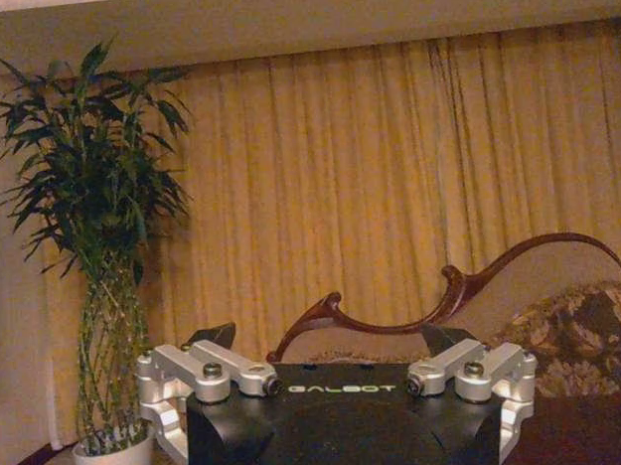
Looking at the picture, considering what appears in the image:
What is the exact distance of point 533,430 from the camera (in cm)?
55.2

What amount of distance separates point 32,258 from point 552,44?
333.3cm

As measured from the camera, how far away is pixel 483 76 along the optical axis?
243.0cm

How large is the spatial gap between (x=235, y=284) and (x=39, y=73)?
169.0 cm

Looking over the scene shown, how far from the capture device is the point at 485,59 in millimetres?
2437

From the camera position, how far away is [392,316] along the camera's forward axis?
93.91 inches

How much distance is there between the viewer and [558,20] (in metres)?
2.305

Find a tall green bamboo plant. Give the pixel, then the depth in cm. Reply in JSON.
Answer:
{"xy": [94, 245], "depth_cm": 171.3}

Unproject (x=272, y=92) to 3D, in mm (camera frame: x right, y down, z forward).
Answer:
(-237, -875, 2460)

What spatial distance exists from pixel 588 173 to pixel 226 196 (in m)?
2.215

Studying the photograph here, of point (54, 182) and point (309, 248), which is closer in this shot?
point (54, 182)

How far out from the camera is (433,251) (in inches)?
92.44

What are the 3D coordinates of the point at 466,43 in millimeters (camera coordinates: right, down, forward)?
(973, -1182, 2447)

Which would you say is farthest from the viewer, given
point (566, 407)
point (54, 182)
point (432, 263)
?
point (432, 263)

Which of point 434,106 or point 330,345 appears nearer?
point 330,345

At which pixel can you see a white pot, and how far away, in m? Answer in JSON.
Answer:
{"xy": [114, 458], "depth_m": 1.610}

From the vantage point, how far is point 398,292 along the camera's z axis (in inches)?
93.81

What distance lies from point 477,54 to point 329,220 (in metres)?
1.389

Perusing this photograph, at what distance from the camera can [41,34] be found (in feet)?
6.310
